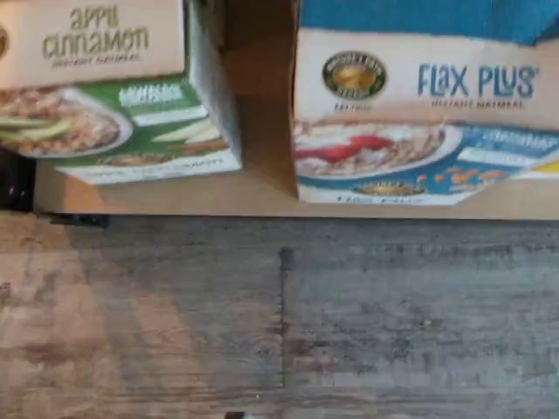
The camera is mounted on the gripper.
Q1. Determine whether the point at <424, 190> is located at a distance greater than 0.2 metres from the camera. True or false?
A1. True

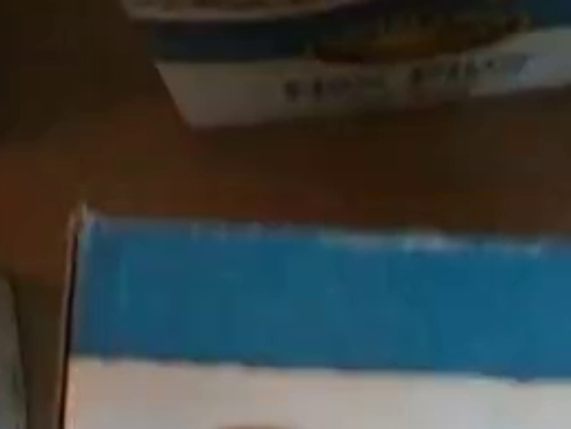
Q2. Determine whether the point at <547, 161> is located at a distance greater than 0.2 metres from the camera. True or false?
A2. True

